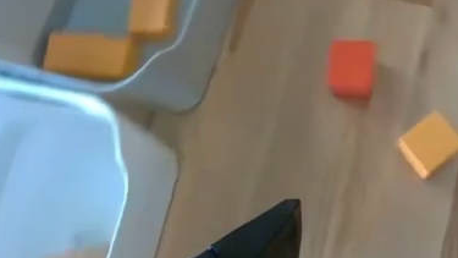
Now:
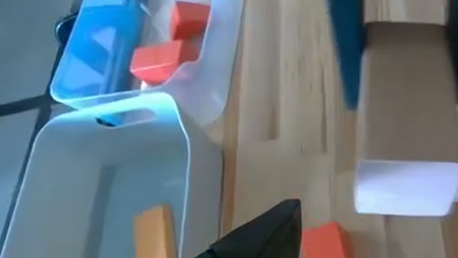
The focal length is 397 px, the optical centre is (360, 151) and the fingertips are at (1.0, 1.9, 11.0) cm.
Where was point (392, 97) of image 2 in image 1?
out of view
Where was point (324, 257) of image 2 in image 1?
[345, 76]
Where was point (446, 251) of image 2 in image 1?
out of view
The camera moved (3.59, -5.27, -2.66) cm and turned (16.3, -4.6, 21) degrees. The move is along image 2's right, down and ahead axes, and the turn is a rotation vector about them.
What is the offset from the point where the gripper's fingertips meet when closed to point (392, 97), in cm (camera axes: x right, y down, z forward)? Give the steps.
Same point in image 1: out of view, so can't triangulate
Depth by eye ≈ 12.2 cm
Right of the camera = (x − centre x) × depth / focal length = (392 − 360) × 12.2 / 397 = 1.0 cm
Down from the camera = (y − centre y) × depth / focal length = (97 − 151) × 12.2 / 397 = -1.7 cm
Offset = (right, down, depth) − fingertips = (1.0, -1.7, 12.2) − (1.0, 1.9, 11.0) = (0.0, -3.6, 1.2) cm
If I closed now, would that point be between the fingertips? no
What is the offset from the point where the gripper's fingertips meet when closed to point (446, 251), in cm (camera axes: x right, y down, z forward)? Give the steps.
Same point in image 1: out of view, so can't triangulate
Depth by eye ≈ 30.0 cm
Right of the camera = (x − centre x) × depth / focal length = (446 − 360) × 30.0 / 397 = 6.5 cm
Down from the camera = (y − centre y) × depth / focal length = (251 − 151) × 30.0 / 397 = 7.6 cm
Offset = (right, down, depth) − fingertips = (6.5, 7.6, 30.0) − (1.0, 1.9, 11.0) = (5.5, 5.7, 19.0) cm
If I closed now, would that point be between the fingertips? no
